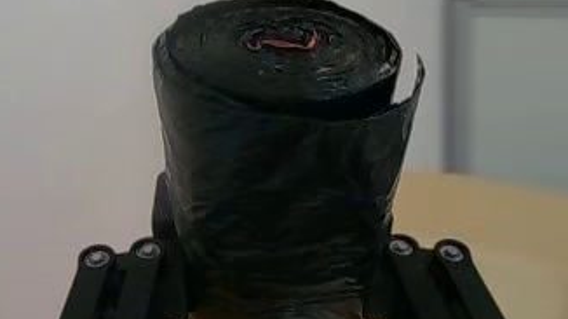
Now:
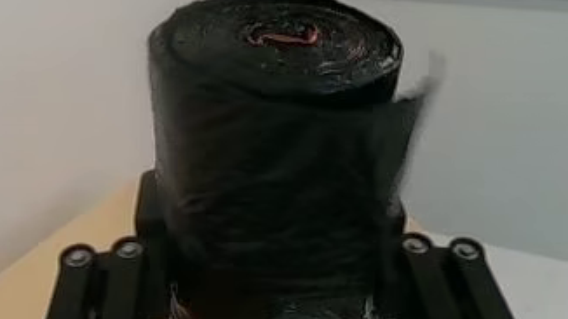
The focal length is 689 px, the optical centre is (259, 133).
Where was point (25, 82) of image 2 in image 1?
hidden
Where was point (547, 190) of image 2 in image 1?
out of view
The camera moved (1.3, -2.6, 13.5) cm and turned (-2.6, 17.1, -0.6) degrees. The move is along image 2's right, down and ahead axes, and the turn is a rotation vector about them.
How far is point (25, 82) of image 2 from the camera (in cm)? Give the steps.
In image 1: hidden, so can't triangulate
Estimated depth ≈ 51.2 cm
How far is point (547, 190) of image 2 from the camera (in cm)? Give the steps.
In image 1: out of view, so can't triangulate
Estimated depth ≈ 78.2 cm
